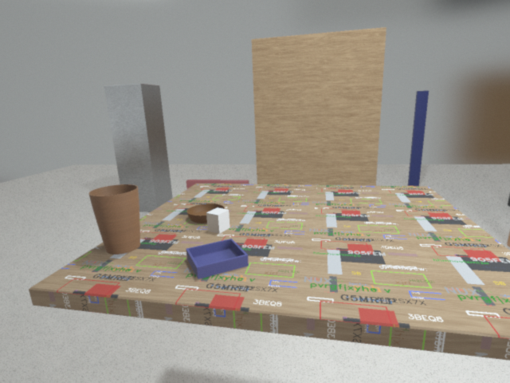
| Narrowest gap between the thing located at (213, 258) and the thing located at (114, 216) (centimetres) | 10.7 |
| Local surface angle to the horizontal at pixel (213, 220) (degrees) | 90 |
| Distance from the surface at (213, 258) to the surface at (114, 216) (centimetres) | 17.8 |
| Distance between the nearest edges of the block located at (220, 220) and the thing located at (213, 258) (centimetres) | 7.3 |
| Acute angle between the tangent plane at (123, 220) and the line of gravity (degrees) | 5 |
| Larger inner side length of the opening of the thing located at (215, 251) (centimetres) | 7.3 |
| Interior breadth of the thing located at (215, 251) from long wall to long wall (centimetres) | 6.4 |
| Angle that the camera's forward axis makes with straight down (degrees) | 75 |
